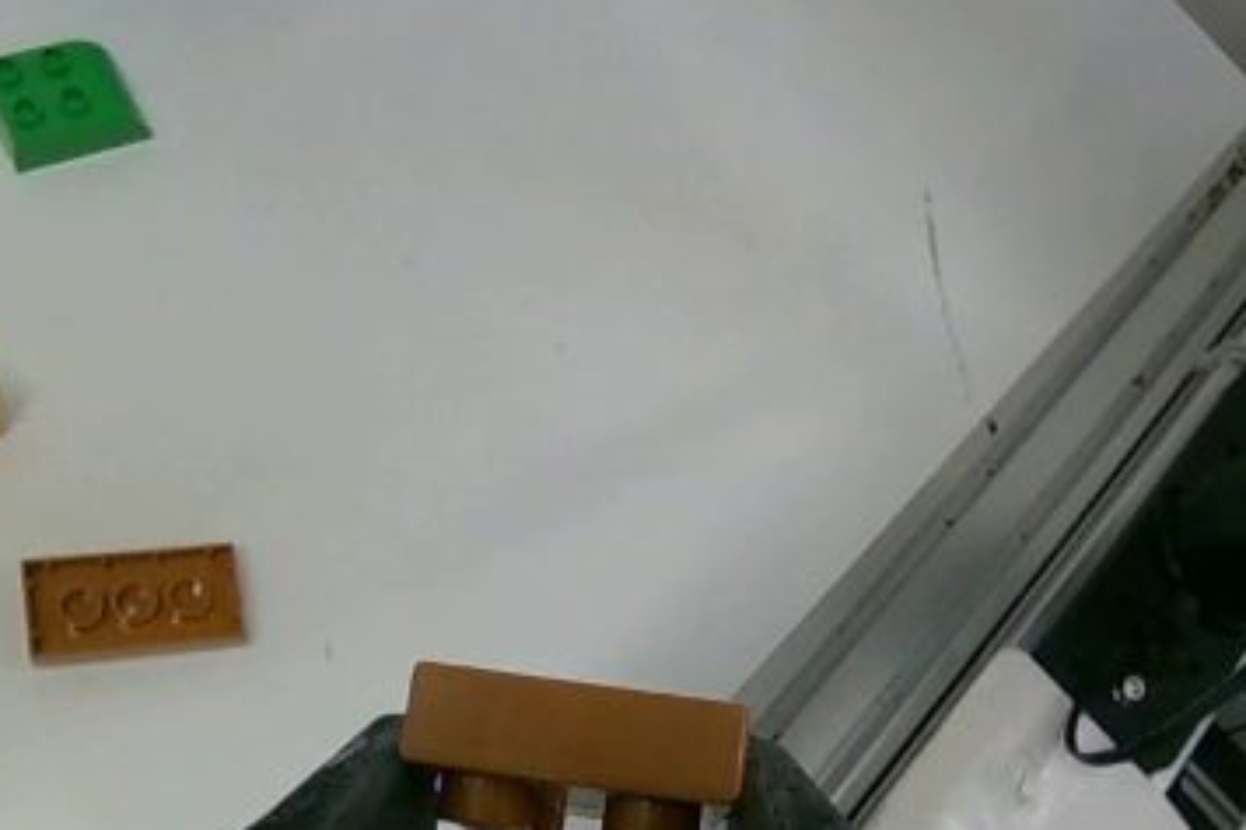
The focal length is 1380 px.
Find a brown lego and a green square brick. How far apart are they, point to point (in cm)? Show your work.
Brown lego: at (138, 597), depth ≈ 42.9 cm
Green square brick: at (61, 106), depth ≈ 45.2 cm
Offset in the image plane ≈ 16.6 cm
Depth offset = 45.2 - 42.9 = 2.3 cm
Straight-line distance = √(offset in the image plane² + depth offset²) = √(16.6² + 2.3²) = 16.8 cm
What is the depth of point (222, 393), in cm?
46.3
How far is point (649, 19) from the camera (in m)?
0.569
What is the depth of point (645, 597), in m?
0.495
